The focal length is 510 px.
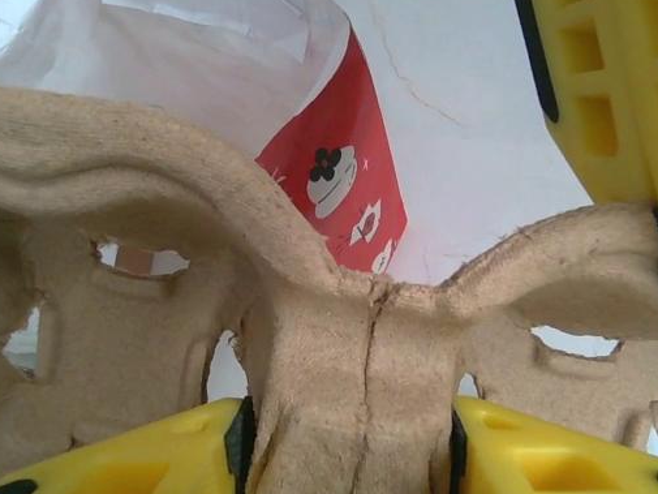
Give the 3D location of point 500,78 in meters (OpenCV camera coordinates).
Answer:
(0.162, -0.158, 0.473)

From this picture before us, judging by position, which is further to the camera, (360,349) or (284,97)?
(284,97)

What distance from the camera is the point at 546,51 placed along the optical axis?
0.087 meters

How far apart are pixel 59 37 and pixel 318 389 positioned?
339 mm

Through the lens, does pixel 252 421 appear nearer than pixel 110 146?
No

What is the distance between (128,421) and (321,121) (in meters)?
0.163

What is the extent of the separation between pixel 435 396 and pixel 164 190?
48 millimetres

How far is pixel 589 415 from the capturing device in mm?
109

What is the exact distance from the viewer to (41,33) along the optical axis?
0.308 meters

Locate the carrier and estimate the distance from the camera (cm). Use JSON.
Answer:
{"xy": [369, 403], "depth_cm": 7.1}

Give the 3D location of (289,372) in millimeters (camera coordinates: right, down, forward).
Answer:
(-5, 18, 73)

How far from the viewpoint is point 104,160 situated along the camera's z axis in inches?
2.77

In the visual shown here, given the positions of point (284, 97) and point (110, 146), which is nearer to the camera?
point (110, 146)

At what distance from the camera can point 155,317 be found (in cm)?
10.3

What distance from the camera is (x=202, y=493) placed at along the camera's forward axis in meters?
0.066

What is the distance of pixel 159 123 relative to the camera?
6.9 cm

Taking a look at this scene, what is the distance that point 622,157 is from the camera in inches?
3.03

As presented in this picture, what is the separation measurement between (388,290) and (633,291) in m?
0.038
